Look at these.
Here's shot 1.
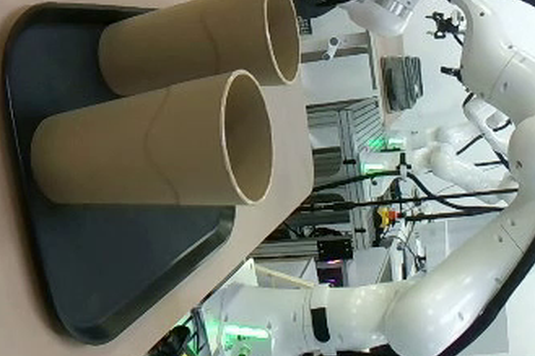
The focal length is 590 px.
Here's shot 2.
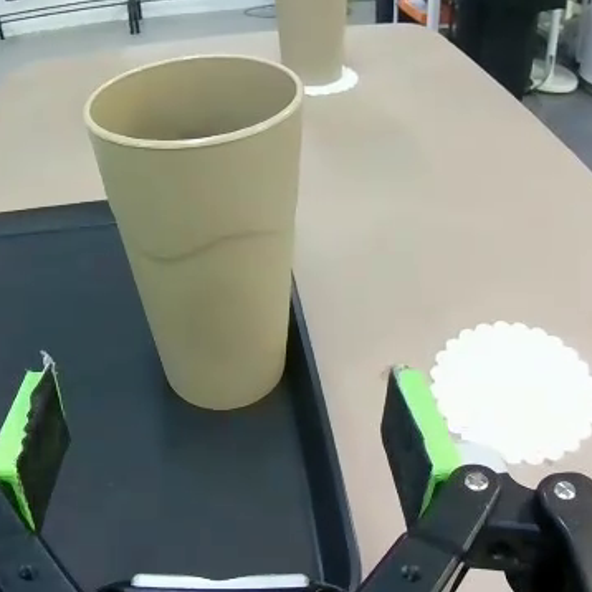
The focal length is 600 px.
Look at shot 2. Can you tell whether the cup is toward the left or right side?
left
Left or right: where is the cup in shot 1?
left
